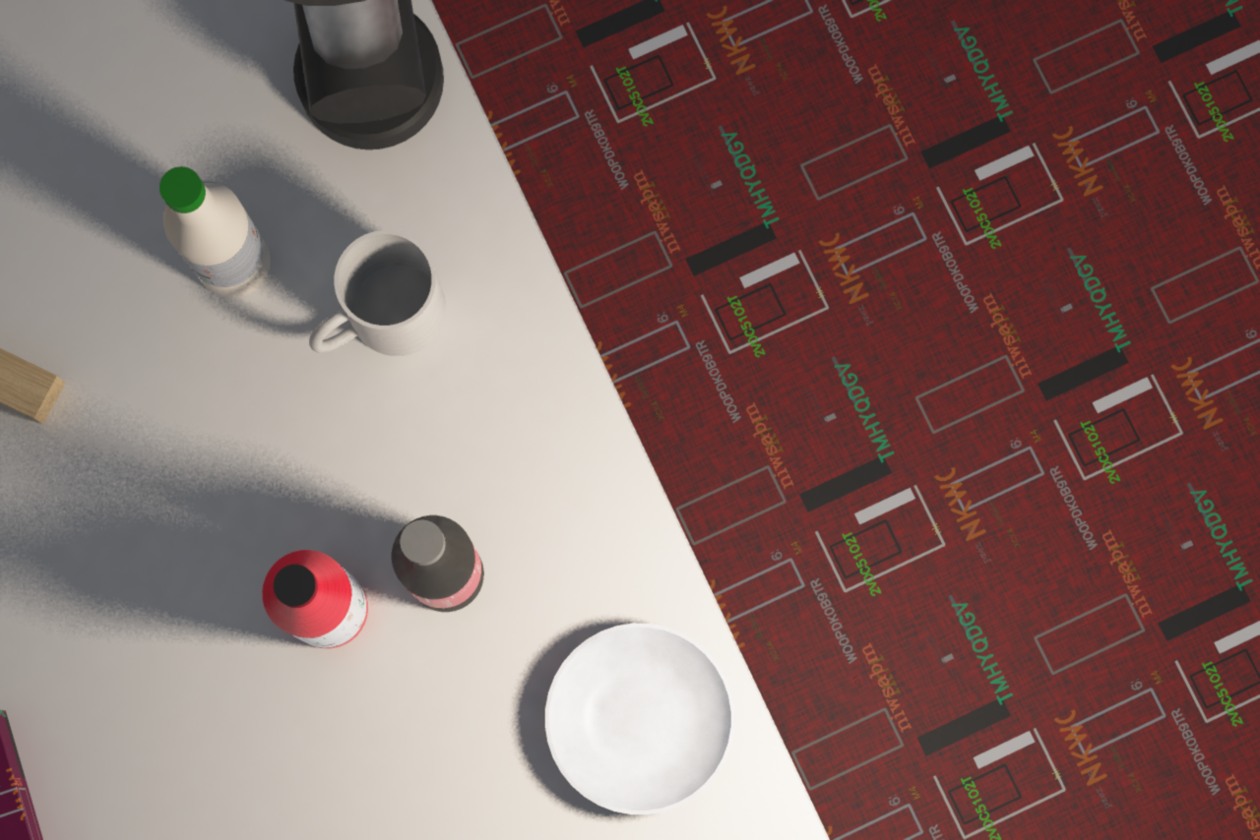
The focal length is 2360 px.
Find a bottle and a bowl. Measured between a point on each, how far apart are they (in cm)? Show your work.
Bottle: pixel (213, 233), depth ≈ 173.7 cm
Bowl: pixel (640, 718), depth ≈ 183.9 cm
Difference in the image plane ≈ 48.5 cm
Depth difference = 183.9 − 173.7 = 10.2 cm
Straight-line distance = √(difference in the image plane² + depth difference²) = √(48.5² + 10.2²) = 49.6 cm
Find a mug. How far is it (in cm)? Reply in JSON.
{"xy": [385, 296], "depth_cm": 189.3}
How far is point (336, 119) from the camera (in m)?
1.851
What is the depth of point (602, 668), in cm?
184.0
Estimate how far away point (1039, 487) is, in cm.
249.0
